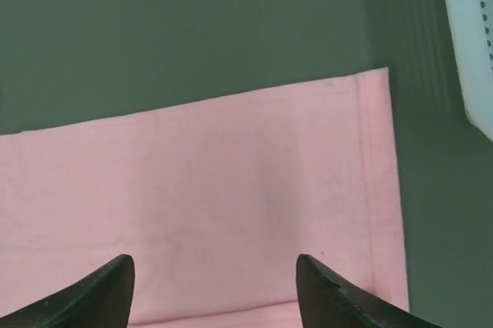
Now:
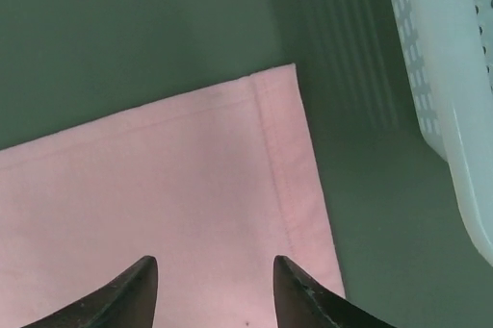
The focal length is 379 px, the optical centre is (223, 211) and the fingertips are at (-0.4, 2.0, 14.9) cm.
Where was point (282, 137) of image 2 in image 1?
[372, 116]
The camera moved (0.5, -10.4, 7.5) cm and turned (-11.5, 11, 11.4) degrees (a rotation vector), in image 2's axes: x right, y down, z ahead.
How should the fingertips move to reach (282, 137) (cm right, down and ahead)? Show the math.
In image 1: (372, 116)
Lens distortion: small
Corrected for the turn = (372, 116) rotated by (11.5, -11, -11.4) degrees = (272, 15)
Disparity in y = 15 - 137 = -122 px
Pixels from centre = 15 - 211 = -196 px
Depth = (focal length * move down - pixels from centre * move ahead) / disparity = (379 * (-10.4) - (-196) * 7.5) / (-122) = (-3941.6 - (-1470)) / (-122) = -2471.6 / (-122) = 20.3 cm
Right of the camera = (x - centre x) * depth / focal length = (282 - 223) * 20.3 / 379 = 3.2 cm
Down from the camera = (y - centre y) * depth / focal length = (137 - 211) * 20.3 / 379 = -4.0 cm
From the fingertips = (right, down, depth) - fingertips = (3.2, -4.0, 20.3) - (-0.4, 2.0, 14.9) = (3.6, -6.0, 5.4) cm
Between the fingers? no
